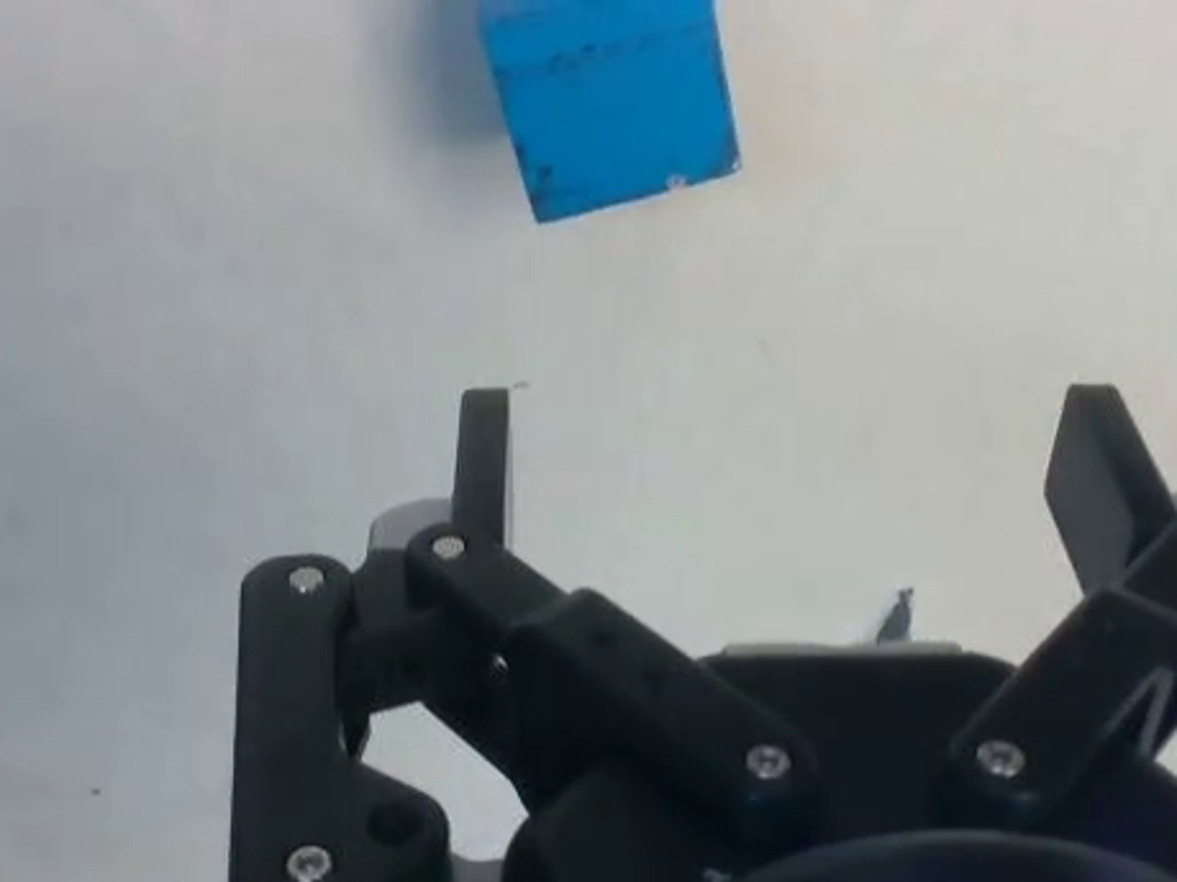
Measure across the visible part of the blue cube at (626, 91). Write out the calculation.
True size ≈ 4.9 cm
Opposite edges: (504, 113), (724, 74)
Size in the image = √((724 - 504)² + (113 - 74)²) = 223 px
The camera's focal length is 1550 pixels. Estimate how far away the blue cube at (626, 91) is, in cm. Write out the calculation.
Depth = focal length × true size / size in the image = 1550 × 4.9 / 223 = 34.1 cm
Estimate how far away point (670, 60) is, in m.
0.341
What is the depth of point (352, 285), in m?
0.428
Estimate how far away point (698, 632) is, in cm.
52.4
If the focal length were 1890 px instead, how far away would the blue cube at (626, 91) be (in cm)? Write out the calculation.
Depth = focal length × true size / size in the image = 1890 × 4.9 / 223 = 41.5 cm
